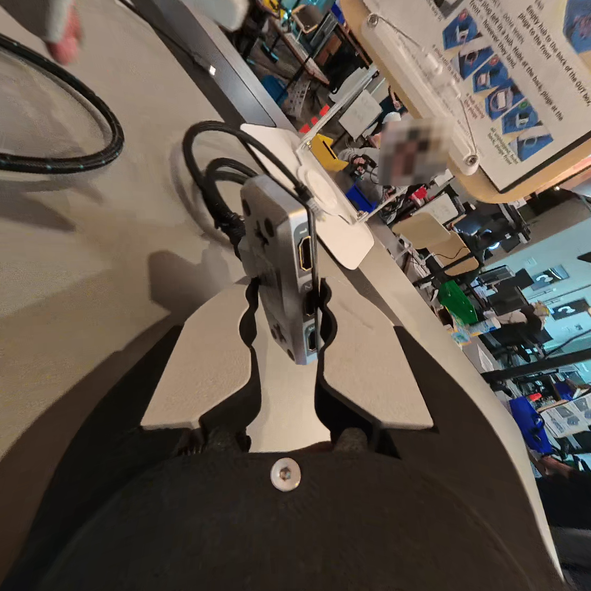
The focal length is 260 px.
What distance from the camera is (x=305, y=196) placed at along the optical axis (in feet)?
0.988

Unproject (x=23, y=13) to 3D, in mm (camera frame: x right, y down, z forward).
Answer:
(-76, -78, 71)

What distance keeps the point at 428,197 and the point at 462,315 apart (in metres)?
2.660

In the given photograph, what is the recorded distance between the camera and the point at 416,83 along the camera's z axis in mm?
292

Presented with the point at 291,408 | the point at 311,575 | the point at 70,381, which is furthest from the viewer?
the point at 291,408

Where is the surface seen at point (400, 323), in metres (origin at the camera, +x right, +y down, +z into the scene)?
(0.144, 0.040, 0.358)

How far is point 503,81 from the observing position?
28.7cm

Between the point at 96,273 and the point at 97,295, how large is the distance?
13 millimetres

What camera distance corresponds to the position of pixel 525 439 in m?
1.728

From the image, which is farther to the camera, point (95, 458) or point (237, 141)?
point (237, 141)

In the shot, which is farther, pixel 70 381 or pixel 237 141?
pixel 237 141

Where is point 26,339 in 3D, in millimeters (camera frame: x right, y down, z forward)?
(-110, 18, 103)

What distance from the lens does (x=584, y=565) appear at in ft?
3.515

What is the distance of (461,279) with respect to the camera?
2.831 metres

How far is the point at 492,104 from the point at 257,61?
222.26 inches

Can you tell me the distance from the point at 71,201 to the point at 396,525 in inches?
7.63

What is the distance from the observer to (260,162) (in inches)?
12.07

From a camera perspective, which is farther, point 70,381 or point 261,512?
point 70,381

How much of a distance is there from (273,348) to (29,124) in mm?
197

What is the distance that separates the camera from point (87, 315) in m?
0.121

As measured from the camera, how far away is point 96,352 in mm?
117

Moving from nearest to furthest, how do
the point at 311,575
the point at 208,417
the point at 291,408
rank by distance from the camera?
1. the point at 311,575
2. the point at 208,417
3. the point at 291,408

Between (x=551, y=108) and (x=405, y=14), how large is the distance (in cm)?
18.9
